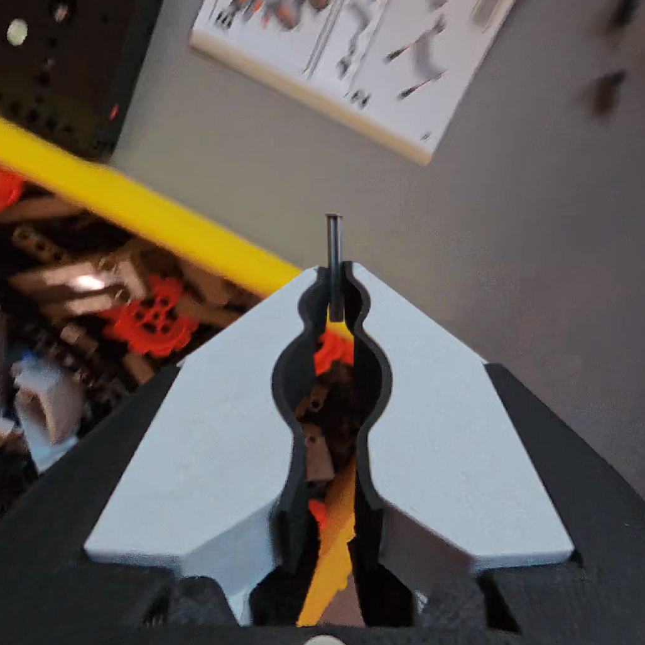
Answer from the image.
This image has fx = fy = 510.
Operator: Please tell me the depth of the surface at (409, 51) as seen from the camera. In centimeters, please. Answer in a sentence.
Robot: The camera sees the surface at (409, 51) at a depth of 22.9 cm.
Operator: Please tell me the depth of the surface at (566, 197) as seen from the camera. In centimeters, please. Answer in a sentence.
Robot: The camera sees the surface at (566, 197) at a depth of 24.7 cm.
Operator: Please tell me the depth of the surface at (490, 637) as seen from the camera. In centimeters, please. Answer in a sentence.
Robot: The camera sees the surface at (490, 637) at a depth of 5.2 cm.
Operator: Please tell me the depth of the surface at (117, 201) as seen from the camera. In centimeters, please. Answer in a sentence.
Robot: The camera sees the surface at (117, 201) at a depth of 17.4 cm.
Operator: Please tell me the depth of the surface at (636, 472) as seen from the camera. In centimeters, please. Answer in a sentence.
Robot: The camera sees the surface at (636, 472) at a depth of 29.2 cm.
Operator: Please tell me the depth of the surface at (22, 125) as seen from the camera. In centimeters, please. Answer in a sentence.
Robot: The camera sees the surface at (22, 125) at a depth of 22.8 cm.
